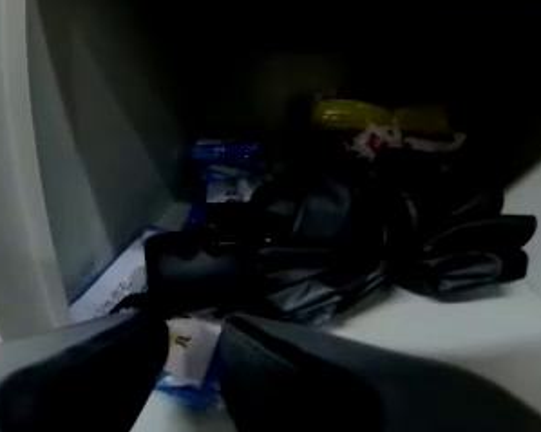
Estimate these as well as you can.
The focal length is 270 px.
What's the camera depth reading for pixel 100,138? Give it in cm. about 13 cm
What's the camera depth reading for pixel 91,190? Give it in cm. about 13 cm
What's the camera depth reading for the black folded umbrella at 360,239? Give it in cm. about 14 cm
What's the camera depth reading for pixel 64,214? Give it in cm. about 11 cm
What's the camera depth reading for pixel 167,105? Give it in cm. about 24 cm
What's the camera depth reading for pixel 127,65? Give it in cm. about 15 cm
